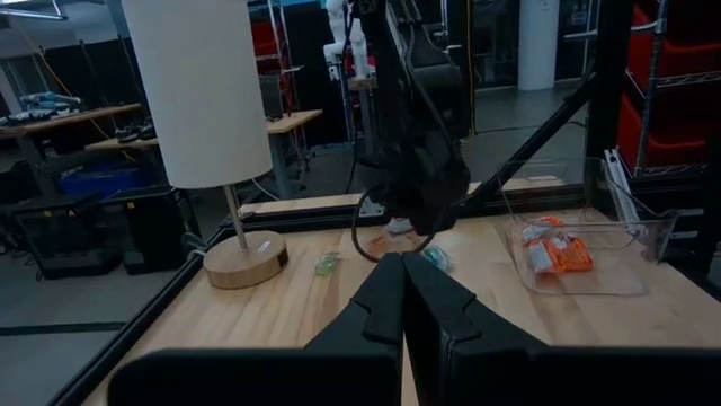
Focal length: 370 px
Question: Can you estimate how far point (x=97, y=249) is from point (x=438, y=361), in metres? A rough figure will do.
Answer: Estimated: 3.01 m.

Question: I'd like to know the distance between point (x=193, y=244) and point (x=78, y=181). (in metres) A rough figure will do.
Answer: Approximately 2.83 m.

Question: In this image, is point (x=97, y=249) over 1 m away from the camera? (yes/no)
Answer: yes

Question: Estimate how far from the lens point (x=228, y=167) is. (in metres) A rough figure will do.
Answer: 0.51 m, roughly.

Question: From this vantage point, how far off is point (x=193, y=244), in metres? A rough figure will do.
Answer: Its depth is about 0.69 m.

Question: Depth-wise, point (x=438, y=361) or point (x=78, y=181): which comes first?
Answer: Looks like point (x=438, y=361).

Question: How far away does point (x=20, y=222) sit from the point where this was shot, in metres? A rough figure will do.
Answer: Depth: 2.38 m.

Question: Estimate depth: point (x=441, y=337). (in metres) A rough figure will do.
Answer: Around 0.07 m.

